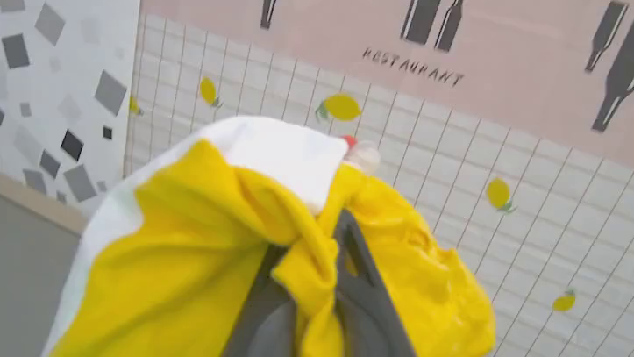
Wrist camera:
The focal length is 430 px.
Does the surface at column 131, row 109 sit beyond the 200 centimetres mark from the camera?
nope
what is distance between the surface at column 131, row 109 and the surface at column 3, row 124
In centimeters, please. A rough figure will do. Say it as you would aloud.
forty-seven centimetres
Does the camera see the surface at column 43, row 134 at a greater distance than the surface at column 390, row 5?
yep
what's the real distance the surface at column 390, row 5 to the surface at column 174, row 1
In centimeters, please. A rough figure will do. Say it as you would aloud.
forty-three centimetres
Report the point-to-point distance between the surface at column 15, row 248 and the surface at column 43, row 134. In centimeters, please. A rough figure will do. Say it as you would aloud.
thirty-one centimetres
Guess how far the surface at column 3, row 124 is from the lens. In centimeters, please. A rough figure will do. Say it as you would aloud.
one hundred thirteen centimetres
